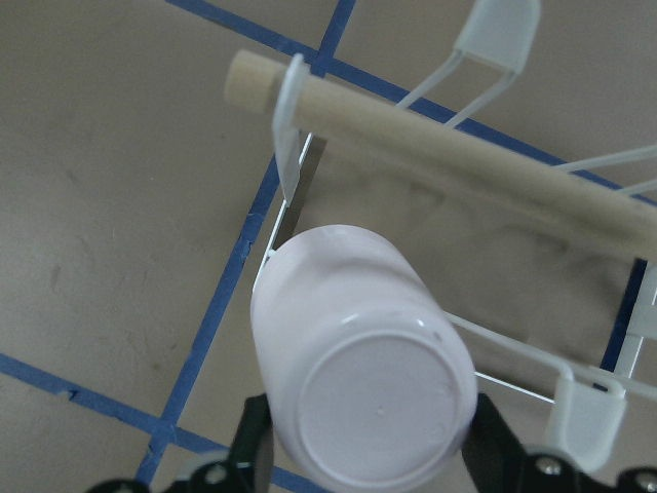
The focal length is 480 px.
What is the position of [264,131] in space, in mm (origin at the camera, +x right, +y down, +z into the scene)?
(-40, -69, 287)

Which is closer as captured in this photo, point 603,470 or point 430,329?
point 430,329

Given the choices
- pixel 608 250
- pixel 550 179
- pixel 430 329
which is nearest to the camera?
pixel 550 179

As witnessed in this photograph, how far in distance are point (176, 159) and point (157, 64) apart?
59 mm

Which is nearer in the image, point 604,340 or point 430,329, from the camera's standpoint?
point 430,329

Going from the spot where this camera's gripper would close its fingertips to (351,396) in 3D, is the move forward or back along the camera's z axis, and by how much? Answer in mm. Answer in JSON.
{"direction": "back", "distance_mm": 24}

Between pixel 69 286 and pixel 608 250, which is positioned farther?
pixel 608 250

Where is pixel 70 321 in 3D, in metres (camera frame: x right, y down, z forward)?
(-0.150, 0.044, 0.275)

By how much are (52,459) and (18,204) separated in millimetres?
148

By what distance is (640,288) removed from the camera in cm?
29.5

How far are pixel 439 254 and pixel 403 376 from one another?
163 mm

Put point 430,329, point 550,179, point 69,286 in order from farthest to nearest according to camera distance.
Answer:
point 69,286 > point 430,329 > point 550,179

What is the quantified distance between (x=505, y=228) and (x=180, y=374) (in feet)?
0.698

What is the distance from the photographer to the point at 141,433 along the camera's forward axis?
27.4cm

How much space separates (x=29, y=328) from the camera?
273mm

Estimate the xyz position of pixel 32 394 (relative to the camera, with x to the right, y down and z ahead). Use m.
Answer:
(-0.171, 0.085, 0.272)

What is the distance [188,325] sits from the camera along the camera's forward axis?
0.915 feet

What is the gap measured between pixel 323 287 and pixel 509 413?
0.629 feet

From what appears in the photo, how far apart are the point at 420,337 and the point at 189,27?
247 mm

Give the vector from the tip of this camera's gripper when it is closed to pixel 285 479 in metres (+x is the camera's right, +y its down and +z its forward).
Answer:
(-0.038, 0.078, 0.118)

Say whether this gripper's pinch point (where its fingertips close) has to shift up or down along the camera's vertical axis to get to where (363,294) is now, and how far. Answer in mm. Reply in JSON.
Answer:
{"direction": "up", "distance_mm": 43}

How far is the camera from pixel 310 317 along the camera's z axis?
14.3 centimetres

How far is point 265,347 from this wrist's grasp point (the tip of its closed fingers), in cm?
4.2

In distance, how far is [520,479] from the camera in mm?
105

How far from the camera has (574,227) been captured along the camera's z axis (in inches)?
4.67

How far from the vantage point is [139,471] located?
0.896 ft

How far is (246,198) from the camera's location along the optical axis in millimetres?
284
